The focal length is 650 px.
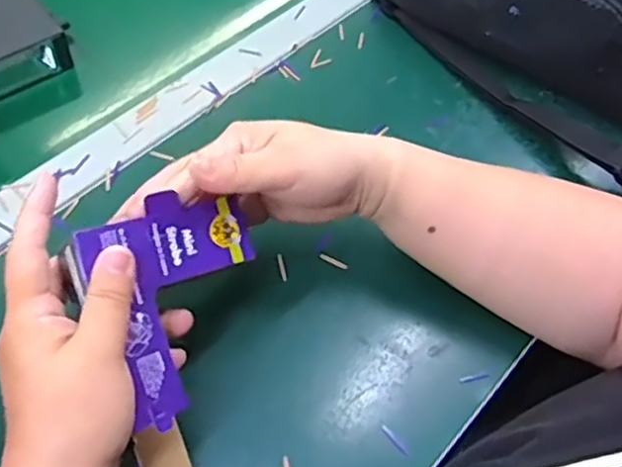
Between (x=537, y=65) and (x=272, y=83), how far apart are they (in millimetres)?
224

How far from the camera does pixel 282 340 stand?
0.432 meters

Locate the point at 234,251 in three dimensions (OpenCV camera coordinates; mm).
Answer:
(-43, 10, 378)

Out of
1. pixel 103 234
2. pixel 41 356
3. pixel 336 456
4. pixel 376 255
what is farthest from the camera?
pixel 376 255

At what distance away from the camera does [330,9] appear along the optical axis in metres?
0.590

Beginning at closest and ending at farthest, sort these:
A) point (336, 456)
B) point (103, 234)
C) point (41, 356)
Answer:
point (41, 356)
point (103, 234)
point (336, 456)

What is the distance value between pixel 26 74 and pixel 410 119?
0.318 meters

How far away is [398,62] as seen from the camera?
21.93 inches

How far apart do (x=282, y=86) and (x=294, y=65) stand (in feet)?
0.093

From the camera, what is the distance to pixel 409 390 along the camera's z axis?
42.3 centimetres

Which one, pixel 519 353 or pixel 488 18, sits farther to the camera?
pixel 488 18

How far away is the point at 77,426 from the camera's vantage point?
0.301m

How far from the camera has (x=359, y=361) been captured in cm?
43.0

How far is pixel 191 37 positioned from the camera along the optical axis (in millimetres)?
757

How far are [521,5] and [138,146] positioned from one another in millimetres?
328

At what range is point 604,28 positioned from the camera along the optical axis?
486 mm

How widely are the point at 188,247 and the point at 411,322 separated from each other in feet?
0.544

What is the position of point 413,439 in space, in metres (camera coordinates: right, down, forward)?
(0.063, 0.125, 0.411)

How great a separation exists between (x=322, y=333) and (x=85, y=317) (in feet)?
0.557

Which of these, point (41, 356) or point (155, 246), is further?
point (155, 246)

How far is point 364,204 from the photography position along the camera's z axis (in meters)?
0.397

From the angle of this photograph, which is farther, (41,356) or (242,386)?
(242,386)

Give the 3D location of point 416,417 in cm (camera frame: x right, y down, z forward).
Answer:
(6.6, 11.3, 41.7)
